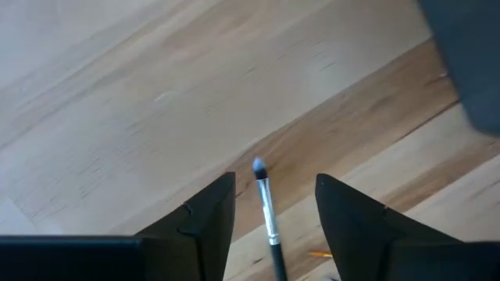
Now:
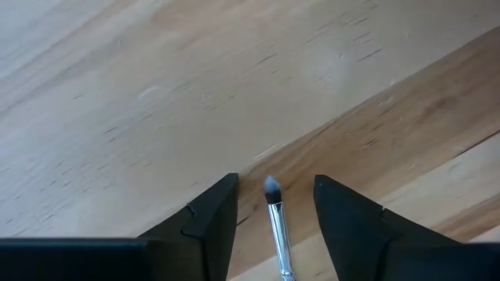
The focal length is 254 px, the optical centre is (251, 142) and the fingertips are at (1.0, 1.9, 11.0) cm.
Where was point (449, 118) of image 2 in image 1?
[389, 112]
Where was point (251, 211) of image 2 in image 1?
[244, 187]
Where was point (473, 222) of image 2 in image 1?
[415, 192]
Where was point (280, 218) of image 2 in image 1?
[267, 192]
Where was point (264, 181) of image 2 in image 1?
[253, 162]
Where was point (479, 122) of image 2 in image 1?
[411, 114]
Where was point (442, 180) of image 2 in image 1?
[389, 159]
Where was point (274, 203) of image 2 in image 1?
[261, 179]
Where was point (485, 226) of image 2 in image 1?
[424, 195]
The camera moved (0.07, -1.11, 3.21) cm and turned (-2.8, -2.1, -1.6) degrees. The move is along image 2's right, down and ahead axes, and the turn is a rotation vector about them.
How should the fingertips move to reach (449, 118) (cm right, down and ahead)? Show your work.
Same point in image 1: (389, 112)
Lens distortion: small
Corrected for the turn = (389, 112) rotated by (2.8, 2.1, 1.6) degrees = (403, 103)
Disparity in x = 403 - 449 = -46 px
Pixels from centre = 403 - 251 = 152 px
Depth = (focal length × move right - pixels from centre × move ahead) / disparity = (254 × 0.07 - 152 × 3.21) / (-46) = (17.78 - 487.92) / (-46) = -470.14 / (-46) = 10.2 cm
Right of the camera ≈ 8.1 cm
Down from the camera ≈ -1.0 cm
Offset = (right, down, depth) - fingertips = (8.1, -1.0, 10.2) - (1.0, 1.9, 11.0) = (7.1, -2.9, -0.8) cm
Would the fingertips close on that exact spot? no
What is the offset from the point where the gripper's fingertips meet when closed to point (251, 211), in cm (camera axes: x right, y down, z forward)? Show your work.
Same point in image 1: (244, 187)
Lens distortion: small
Corrected for the turn = (244, 187) rotated by (2.8, 2.1, 1.6) degrees = (252, 174)
Disparity in y = 174 - 211 = -37 px
Pixels from centre = 174 - 142 = 32 px
Depth = (focal length × move down - pixels from centre × move ahead) / disparity = (254 × (-1.11) - 32 × 3.21) / (-37) = (-281.94 - 102.72) / (-37) = -384.66 / (-37) = 10.4 cm
Right of the camera = (x - centre x) × depth / focal length = (251 - 251) × 10.4 / 254 = 0.0 cm
Down from the camera = (y - centre y) × depth / focal length = (211 - 142) × 10.4 / 254 = 2.8 cm
Offset = (right, down, depth) - fingertips = (0.0, 2.8, 10.4) - (1.0, 1.9, 11.0) = (-1.0, 0.9, -0.6) cm
Would the fingertips close on that exact spot? yes
